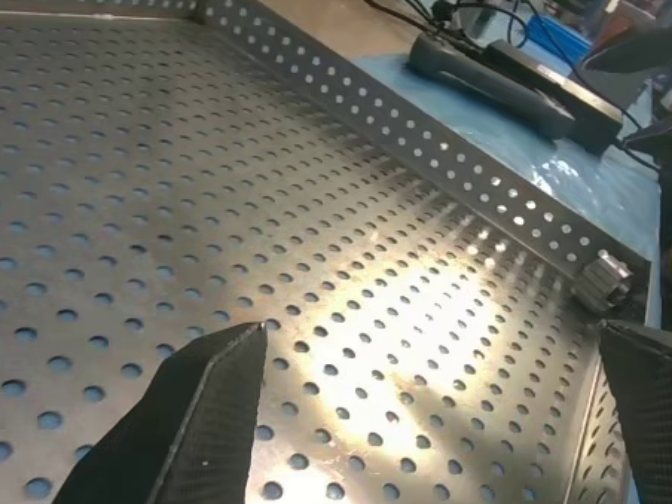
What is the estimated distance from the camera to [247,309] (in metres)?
0.232

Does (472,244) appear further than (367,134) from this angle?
No

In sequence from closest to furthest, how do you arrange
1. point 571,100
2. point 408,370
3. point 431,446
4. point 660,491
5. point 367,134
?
point 660,491, point 431,446, point 408,370, point 367,134, point 571,100

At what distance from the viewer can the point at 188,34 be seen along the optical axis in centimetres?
45.5

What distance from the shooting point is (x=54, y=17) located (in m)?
0.380

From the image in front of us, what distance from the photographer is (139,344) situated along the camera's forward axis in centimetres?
19.7

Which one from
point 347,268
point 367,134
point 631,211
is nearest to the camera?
point 347,268

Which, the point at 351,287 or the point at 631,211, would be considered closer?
the point at 351,287

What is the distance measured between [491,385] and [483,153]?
7.87 inches

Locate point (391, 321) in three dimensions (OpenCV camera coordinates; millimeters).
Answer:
(26, 32, 266)

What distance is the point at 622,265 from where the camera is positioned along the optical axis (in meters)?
0.358

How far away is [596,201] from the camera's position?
20.43 inches

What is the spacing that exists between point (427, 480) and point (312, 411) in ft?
0.154

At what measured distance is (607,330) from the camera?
0.322ft

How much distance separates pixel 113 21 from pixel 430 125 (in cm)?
23.0

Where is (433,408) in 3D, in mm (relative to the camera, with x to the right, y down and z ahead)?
(40, 63, 230)

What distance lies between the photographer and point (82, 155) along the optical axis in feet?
0.894

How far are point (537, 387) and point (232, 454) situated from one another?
22.1cm

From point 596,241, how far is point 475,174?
0.095 metres

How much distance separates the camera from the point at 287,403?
0.202 metres

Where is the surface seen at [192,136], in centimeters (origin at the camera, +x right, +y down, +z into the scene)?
(-7.8, -6.3, 33.0)

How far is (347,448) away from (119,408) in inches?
2.93

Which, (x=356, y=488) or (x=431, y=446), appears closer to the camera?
(x=356, y=488)
